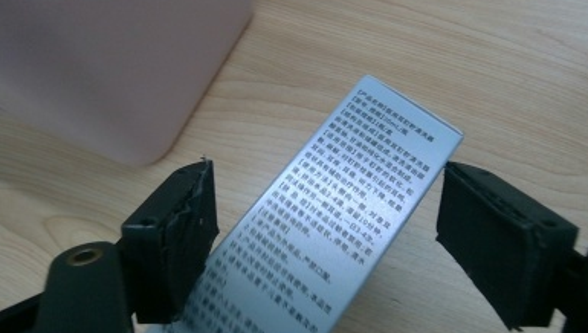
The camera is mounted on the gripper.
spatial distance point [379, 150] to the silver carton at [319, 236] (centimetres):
3.5
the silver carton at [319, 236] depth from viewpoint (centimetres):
8.3
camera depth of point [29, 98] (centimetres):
12.6
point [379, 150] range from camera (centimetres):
10.2
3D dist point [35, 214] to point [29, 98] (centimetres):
10.1
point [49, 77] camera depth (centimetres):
12.0
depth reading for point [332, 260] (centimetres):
7.9
